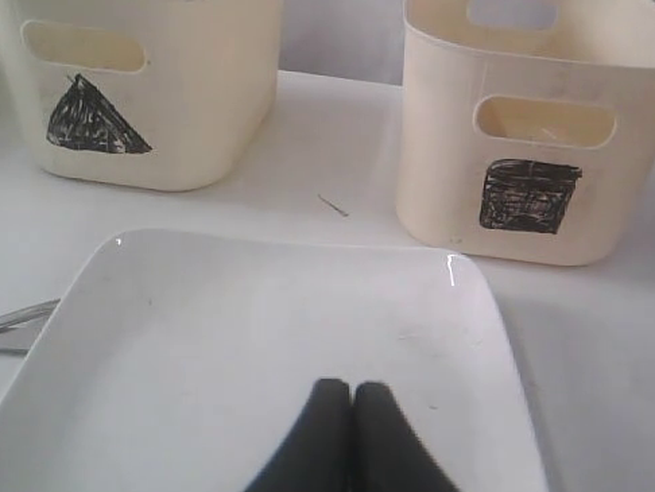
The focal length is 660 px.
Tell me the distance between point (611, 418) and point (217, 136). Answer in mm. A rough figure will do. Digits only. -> 260
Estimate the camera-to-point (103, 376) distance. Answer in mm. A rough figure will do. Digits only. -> 282
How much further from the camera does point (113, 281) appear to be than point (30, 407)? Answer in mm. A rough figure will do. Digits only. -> 58
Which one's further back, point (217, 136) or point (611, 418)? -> point (217, 136)
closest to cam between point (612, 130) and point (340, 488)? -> point (340, 488)
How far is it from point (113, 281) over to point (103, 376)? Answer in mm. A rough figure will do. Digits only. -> 53
